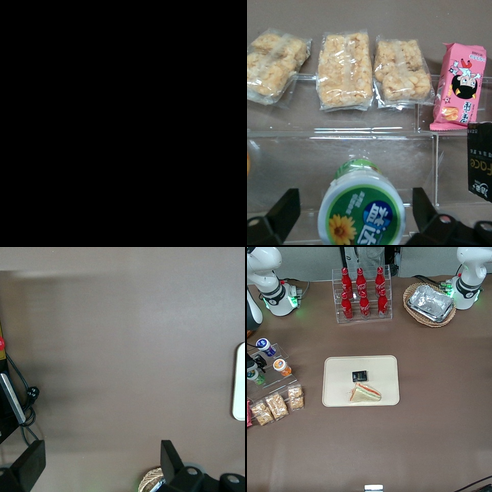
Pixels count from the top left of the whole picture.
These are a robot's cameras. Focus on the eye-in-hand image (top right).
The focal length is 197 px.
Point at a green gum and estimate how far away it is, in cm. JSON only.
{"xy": [362, 209], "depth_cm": 11.9}
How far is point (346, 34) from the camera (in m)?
0.273
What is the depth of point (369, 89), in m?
0.239
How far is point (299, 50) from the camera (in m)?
0.258
